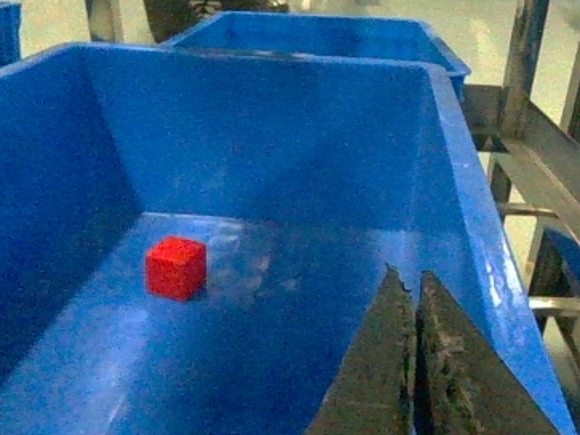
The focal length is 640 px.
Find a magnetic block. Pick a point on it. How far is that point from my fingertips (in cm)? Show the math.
Where the fingertips would meet: pixel (408, 289), depth ≈ 10.1 cm
Magnetic block: pixel (178, 267), depth ≈ 50.2 cm
Ahead = object depth − fingertip depth = 50.2 − 10.1 = 40.1 cm
Right of the fingertips ≈ -14.4 cm
Down from the fingertips ≈ 7.4 cm
Total distance = √(ahead² + right² + down²) = √(40.1² + (-14.4)² + 7.4²) = 43.2 cm
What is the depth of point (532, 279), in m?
1.18
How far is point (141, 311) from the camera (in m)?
0.50
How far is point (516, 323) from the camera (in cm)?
22.4
